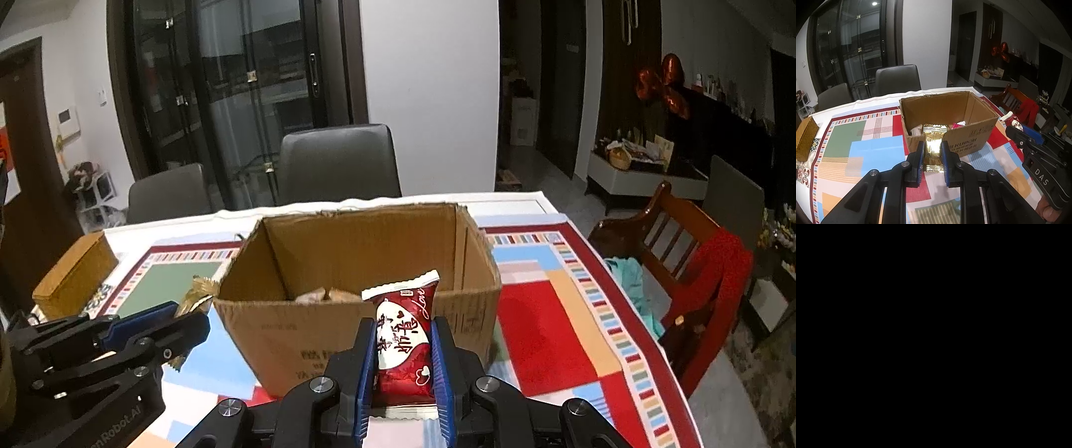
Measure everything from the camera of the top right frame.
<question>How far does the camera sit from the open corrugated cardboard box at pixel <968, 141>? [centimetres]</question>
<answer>25.1 cm.</answer>
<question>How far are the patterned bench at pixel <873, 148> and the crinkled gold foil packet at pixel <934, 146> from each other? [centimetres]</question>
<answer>30.5 cm.</answer>
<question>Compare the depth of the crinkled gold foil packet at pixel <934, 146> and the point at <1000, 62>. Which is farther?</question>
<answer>The point at <1000, 62>.</answer>
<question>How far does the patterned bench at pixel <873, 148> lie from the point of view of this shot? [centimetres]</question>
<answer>32.2 cm.</answer>
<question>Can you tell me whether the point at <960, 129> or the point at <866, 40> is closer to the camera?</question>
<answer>The point at <960, 129>.</answer>
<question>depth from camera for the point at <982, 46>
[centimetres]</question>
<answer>184.4 cm.</answer>
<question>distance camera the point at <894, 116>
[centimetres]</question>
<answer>45.7 cm.</answer>
